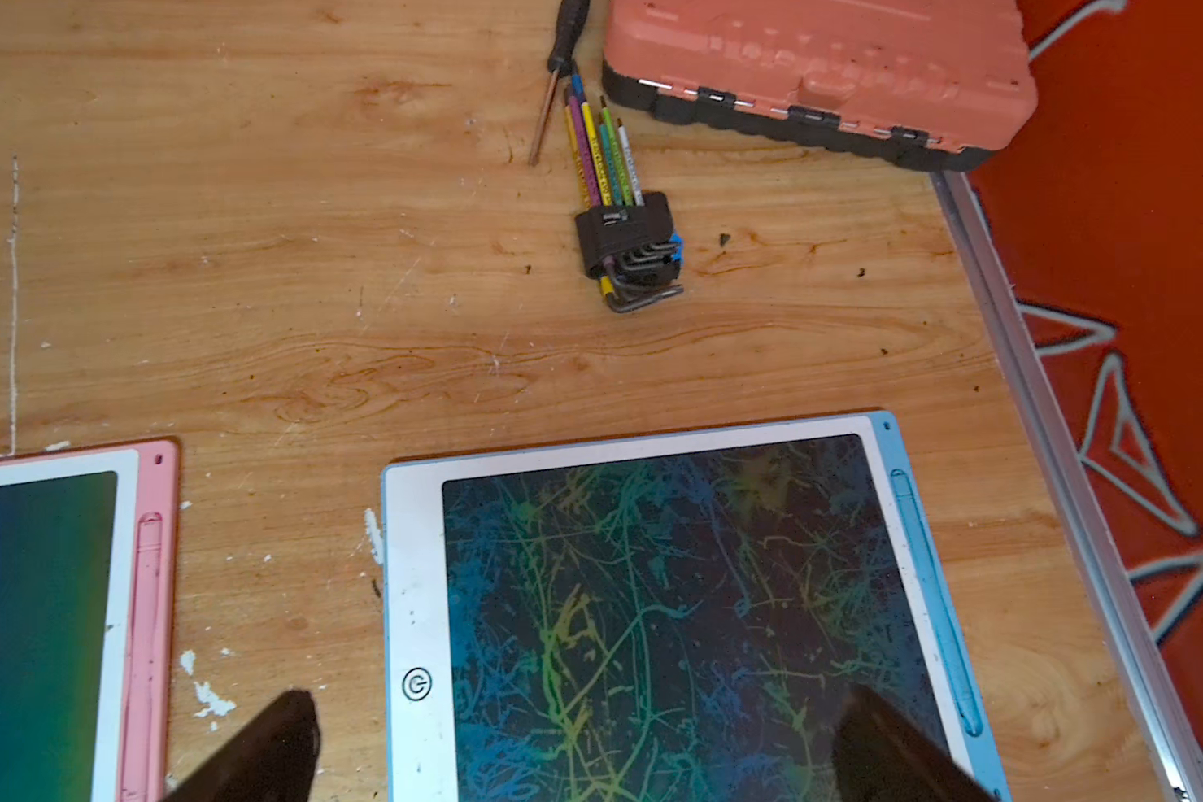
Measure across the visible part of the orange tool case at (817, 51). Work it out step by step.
Real size ≈ 26.6 cm
Opposite edges: (603, 51), (1028, 51)
Apparent size = 1028 − 603 = 425 px
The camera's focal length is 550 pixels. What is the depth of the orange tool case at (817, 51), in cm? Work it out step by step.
Depth = focal length × real size ÷ apparent size = 550 × 26.6 ÷ 425 = 34.4 cm
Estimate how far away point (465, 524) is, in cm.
27.2
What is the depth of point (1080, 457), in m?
0.380
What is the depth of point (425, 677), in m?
0.249
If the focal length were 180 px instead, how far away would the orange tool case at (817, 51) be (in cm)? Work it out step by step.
Depth = focal length × real size ÷ apparent size = 180 × 26.6 ÷ 425 = 11.3 cm
